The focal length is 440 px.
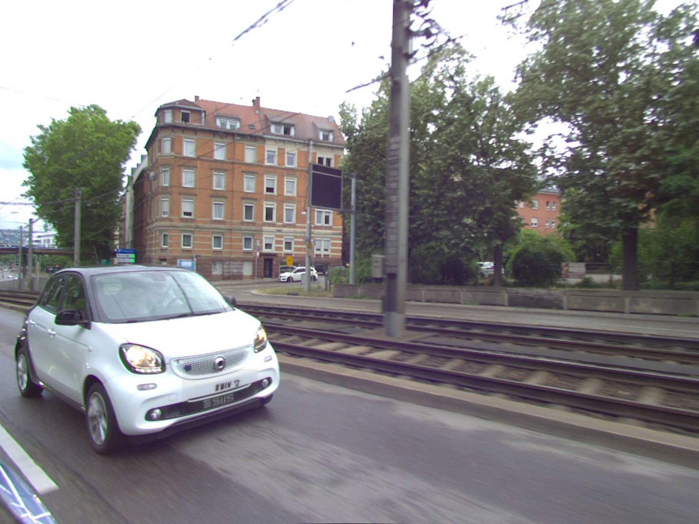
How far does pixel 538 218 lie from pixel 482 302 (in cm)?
5415

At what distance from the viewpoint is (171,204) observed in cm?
4806

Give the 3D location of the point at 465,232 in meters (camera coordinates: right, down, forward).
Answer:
(5.70, -1.41, 21.39)

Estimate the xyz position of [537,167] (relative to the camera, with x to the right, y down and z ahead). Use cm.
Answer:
(907, -443, 2096)

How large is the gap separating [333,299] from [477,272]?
9.91 meters

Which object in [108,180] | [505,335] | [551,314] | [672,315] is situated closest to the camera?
[505,335]

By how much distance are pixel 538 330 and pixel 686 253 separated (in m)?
20.0

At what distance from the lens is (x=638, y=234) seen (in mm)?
18485

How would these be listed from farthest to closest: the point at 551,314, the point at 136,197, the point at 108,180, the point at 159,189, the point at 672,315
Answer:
the point at 136,197, the point at 108,180, the point at 159,189, the point at 551,314, the point at 672,315

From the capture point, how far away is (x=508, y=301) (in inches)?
742

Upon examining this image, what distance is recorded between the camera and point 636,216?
60.4 ft

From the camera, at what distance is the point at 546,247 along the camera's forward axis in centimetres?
2469

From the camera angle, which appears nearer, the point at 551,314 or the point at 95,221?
the point at 551,314

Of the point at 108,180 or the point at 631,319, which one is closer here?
the point at 631,319

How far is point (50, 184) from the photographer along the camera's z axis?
52.2m

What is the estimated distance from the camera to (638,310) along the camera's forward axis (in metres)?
15.7

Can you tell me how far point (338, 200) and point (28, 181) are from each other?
4865 cm

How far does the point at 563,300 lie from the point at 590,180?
4.73m

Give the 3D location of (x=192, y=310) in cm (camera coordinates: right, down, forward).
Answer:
(-191, 58, 531)

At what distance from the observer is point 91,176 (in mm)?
53384

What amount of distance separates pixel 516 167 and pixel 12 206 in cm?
3434

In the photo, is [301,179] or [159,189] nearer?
[159,189]

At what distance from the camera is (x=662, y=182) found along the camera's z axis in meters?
17.1
